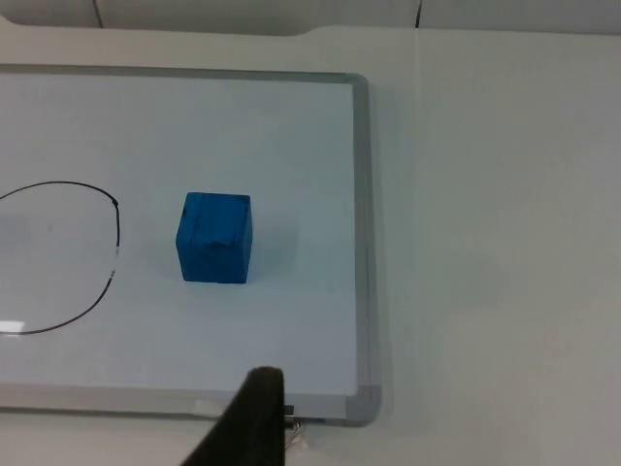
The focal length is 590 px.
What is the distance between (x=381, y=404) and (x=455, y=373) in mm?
59

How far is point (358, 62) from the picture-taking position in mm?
666

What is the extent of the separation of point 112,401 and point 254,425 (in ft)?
1.14

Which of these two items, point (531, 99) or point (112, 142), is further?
point (531, 99)

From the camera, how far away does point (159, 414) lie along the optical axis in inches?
15.79

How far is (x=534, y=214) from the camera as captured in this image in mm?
519

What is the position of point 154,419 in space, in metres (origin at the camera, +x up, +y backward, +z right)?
(-0.114, -0.399, -0.104)

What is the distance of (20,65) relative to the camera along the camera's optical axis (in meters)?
0.65

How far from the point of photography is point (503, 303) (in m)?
0.46

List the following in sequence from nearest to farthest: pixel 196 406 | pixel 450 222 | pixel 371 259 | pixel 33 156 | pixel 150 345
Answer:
pixel 196 406
pixel 150 345
pixel 371 259
pixel 450 222
pixel 33 156

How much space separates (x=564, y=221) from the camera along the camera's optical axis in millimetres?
513

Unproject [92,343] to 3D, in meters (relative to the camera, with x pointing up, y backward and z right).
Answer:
(-0.068, -0.432, -0.157)

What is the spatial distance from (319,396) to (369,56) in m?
0.42

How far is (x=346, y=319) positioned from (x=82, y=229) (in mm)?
237

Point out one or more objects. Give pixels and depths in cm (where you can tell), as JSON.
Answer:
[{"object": "black-drawn ring", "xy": [107, 272]}, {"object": "blue cube", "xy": [214, 237], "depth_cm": 42.7}]

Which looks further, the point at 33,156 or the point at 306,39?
the point at 306,39

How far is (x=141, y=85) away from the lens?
0.63 m

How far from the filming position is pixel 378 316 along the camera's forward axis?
45.0 centimetres
